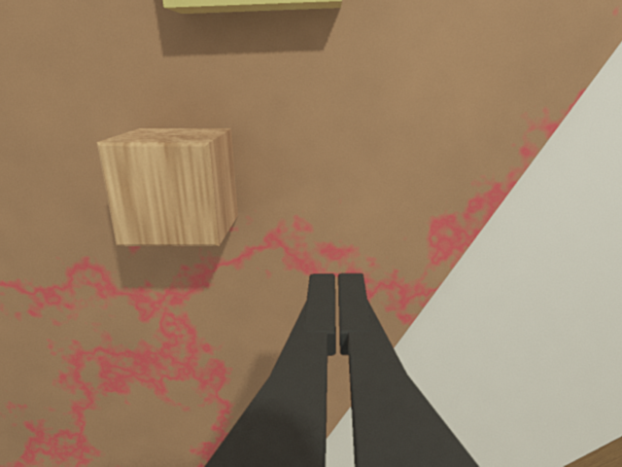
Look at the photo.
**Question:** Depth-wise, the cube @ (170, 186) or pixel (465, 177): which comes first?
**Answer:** The cube @ (170, 186).

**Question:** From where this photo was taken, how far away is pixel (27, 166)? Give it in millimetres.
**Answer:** 219 millimeters.

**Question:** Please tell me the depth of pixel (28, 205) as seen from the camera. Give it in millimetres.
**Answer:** 226 millimeters.

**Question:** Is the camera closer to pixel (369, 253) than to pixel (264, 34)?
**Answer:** Nope.

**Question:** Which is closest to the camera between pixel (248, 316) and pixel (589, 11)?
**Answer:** Pixel (589, 11).

